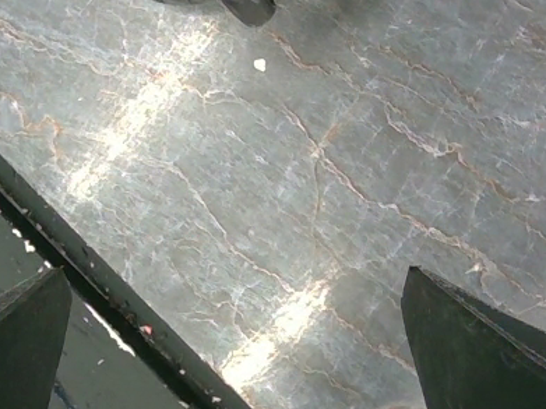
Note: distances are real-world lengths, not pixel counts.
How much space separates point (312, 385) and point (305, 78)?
174 mm

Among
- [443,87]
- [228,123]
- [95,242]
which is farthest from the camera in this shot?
[95,242]

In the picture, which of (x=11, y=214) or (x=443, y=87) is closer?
(x=443, y=87)

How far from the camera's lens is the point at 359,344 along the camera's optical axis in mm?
340

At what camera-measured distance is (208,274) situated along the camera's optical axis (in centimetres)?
35.1

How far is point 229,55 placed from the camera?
13.01 inches

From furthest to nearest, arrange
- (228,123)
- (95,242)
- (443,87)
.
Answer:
(95,242) → (228,123) → (443,87)

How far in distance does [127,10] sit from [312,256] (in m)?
0.173

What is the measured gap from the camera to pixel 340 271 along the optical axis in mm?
336

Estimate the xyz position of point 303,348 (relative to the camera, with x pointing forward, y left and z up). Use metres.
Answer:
(0.346, -0.017, -0.083)

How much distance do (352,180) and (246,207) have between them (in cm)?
6.1

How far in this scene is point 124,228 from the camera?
0.357 meters

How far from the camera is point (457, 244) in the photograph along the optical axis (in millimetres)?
322

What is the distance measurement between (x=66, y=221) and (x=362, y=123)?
0.615 ft

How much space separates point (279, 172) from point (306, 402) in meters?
0.135

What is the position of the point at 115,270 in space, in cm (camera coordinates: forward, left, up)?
(36.2, 9.7, -4.0)

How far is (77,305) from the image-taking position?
14.54 inches

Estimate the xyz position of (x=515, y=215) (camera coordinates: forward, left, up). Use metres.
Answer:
(0.314, -0.124, -0.006)

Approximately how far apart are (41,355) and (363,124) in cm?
23.1

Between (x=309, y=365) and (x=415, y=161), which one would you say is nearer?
(x=415, y=161)

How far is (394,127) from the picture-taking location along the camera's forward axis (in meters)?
0.319

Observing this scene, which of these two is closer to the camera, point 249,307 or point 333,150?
point 333,150

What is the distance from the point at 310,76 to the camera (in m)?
0.324
